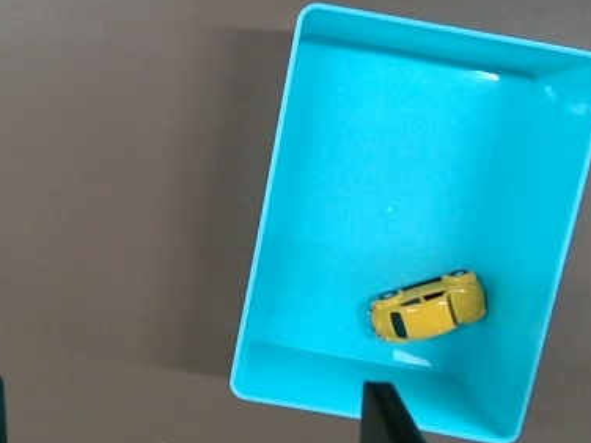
Question: How far do you reckon the spot at (179, 310) is from the spot at (153, 88)? Give it in cm.
Answer: Around 21.6 cm.

Question: Depth estimate for the car, please. Give it in cm. Answer 'none' if you can't see it.
Answer: Its depth is about 56.9 cm.

Question: The spot at (356, 299) is how far from the camera? Give it in cm.
Answer: Approximately 60.5 cm.

